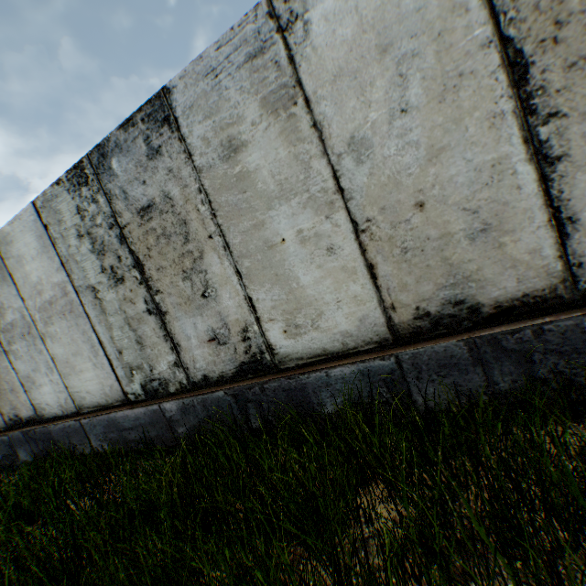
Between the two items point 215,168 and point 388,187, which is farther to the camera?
point 215,168

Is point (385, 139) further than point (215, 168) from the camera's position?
No

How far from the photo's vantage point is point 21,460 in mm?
5629

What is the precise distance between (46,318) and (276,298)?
3.75 metres

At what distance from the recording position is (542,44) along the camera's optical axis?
1.77 metres

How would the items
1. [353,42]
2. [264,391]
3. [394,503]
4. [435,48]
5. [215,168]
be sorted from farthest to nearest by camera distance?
[264,391] > [215,168] > [353,42] > [435,48] > [394,503]

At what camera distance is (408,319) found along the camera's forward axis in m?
2.44

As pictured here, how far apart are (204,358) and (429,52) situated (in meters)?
3.36

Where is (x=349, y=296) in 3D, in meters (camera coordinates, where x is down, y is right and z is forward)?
(0.03, 0.49, 2.57)

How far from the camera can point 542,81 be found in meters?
1.81

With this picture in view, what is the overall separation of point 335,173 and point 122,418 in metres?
4.28

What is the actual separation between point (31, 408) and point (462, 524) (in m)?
6.52

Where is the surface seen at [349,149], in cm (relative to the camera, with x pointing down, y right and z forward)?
(-112, 44, 229)

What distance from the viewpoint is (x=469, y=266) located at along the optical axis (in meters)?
2.19

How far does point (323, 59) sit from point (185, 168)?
60.6 inches

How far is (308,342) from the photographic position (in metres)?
2.83

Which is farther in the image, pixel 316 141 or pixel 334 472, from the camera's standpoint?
pixel 316 141

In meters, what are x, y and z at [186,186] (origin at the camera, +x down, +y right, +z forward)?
(-1.06, -1.06, 2.90)

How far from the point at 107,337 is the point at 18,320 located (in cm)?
194

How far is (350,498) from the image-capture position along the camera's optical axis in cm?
203

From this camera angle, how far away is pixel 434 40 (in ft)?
6.39

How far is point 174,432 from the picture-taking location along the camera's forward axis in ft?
12.5

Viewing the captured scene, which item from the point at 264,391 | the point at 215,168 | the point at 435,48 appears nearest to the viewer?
the point at 435,48
